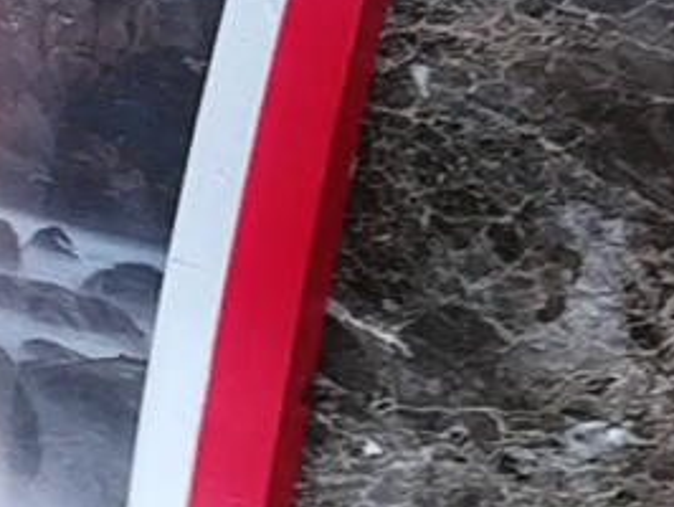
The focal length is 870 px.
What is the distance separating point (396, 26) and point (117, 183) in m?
0.087

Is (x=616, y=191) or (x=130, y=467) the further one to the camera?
(x=130, y=467)

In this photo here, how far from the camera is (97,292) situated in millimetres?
232

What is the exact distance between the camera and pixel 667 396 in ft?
0.642

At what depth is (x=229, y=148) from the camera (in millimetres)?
223

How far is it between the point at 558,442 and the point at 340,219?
0.253 ft

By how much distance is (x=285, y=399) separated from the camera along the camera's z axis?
0.689 ft

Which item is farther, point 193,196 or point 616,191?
point 193,196

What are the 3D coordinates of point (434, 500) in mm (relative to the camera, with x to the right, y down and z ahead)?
(23, 62, 211)

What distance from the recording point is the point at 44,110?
0.802 feet

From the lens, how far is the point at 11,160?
0.247 metres

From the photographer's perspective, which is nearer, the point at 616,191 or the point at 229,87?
the point at 616,191

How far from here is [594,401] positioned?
0.201 metres

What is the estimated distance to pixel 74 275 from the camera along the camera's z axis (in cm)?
23.5

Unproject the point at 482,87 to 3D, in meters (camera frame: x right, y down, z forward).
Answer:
(0.037, -0.042, 0.216)

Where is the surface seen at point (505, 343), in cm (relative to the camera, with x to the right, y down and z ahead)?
(4.1, 2.2, 20.9)

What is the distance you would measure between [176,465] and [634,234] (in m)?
0.130

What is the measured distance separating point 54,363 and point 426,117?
12.3cm

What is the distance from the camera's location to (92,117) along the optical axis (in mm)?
238

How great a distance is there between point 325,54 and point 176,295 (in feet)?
0.238

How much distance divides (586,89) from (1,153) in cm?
16.9
